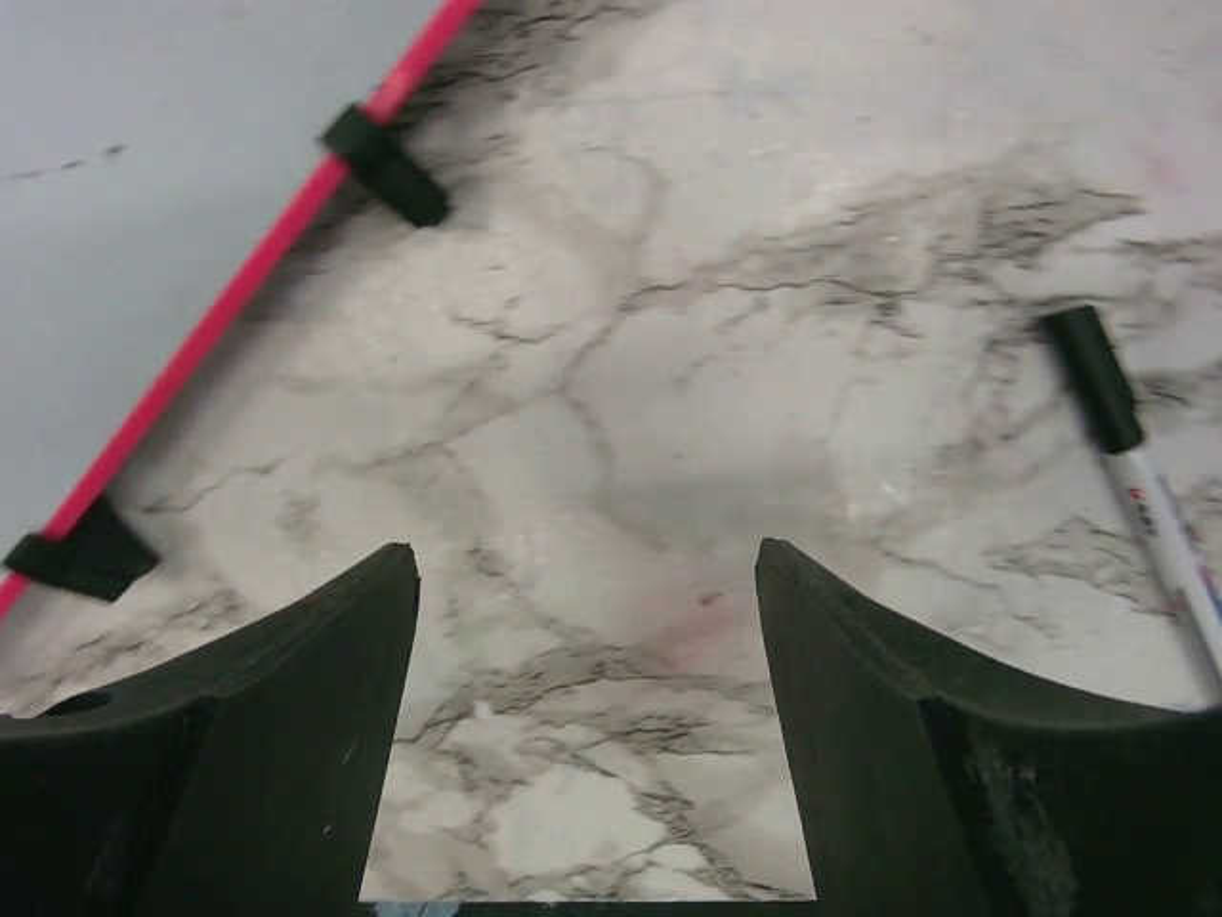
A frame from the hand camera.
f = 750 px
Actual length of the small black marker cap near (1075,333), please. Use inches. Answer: 1.6 in
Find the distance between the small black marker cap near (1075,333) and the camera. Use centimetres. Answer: 19.3 cm
